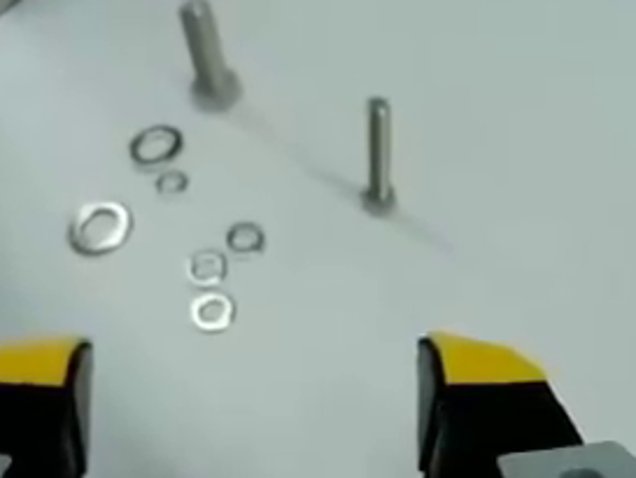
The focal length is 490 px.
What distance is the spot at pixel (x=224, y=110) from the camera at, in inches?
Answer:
Approximately 11.4 inches.
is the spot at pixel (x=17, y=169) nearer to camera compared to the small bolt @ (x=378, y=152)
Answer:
No.
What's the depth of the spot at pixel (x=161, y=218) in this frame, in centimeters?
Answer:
Approximately 24.4 centimeters.
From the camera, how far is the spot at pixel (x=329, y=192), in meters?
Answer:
Approximately 0.245 meters.
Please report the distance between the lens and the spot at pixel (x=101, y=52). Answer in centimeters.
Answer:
Approximately 35.2 centimeters.
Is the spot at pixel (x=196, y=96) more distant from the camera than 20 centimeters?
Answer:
Yes.
